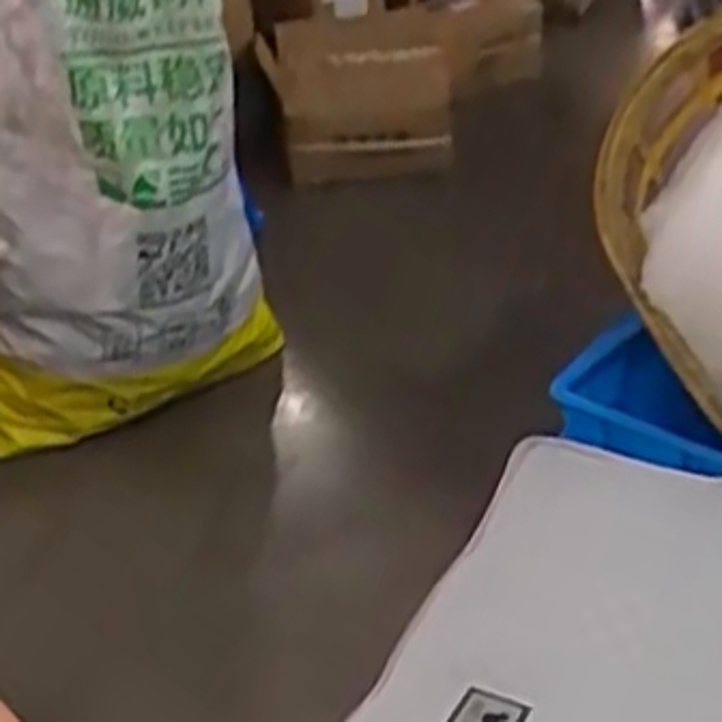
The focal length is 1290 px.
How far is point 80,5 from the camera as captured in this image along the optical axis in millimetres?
1548

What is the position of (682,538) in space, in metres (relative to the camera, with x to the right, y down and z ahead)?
(0.208, 0.115, 0.836)

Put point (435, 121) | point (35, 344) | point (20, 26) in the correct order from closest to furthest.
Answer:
point (20, 26), point (35, 344), point (435, 121)

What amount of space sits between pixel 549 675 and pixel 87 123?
101.6 centimetres

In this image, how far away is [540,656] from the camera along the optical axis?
0.882 meters

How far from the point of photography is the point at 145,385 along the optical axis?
1813mm

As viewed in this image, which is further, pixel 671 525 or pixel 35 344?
pixel 35 344

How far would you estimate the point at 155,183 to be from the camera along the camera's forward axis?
162.4 cm

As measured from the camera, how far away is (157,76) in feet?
5.141

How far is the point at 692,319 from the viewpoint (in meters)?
1.974

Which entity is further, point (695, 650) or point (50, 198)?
point (50, 198)

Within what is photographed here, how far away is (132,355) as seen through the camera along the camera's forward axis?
176.7 cm

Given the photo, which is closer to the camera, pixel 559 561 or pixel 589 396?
pixel 559 561

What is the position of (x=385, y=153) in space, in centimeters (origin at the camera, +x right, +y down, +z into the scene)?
(4.6, -38.9, 241.8)

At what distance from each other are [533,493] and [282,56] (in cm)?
201.0

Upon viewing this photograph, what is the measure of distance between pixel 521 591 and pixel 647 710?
11.2 cm

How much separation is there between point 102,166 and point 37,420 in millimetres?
418

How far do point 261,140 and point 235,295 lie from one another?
3.342ft

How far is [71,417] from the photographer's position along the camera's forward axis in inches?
72.02

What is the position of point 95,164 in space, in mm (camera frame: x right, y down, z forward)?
(-334, -248, 1627)

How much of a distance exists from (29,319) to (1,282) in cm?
6.4

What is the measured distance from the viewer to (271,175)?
9.092 ft

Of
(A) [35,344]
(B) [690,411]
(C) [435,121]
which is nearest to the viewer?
(B) [690,411]
